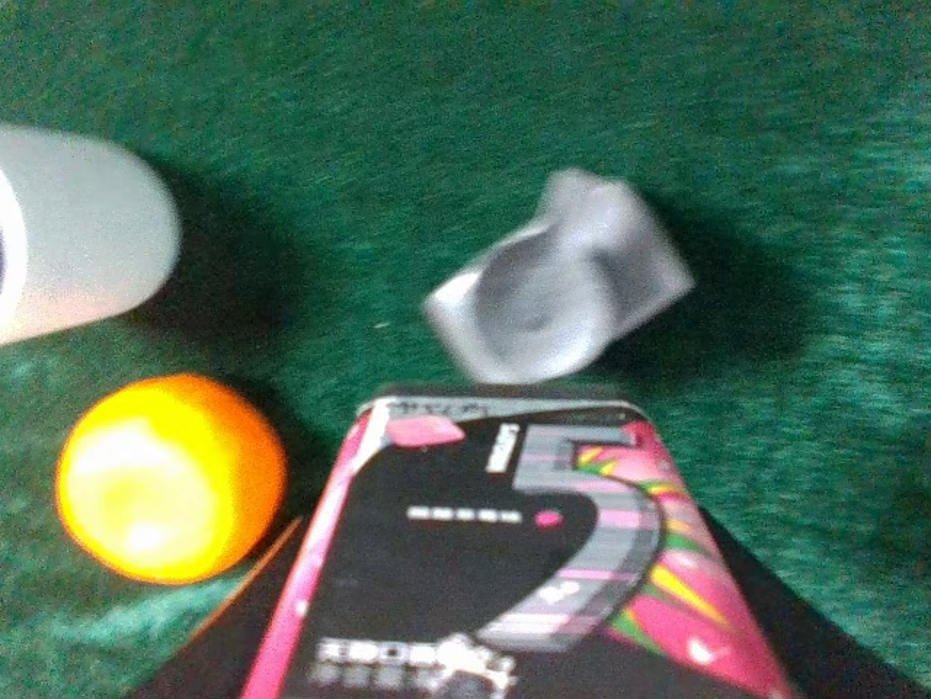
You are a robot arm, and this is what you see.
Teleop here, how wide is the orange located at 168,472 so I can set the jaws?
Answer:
7.7 centimetres
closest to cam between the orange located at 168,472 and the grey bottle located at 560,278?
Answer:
the grey bottle
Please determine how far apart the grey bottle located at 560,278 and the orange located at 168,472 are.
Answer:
15.7 centimetres
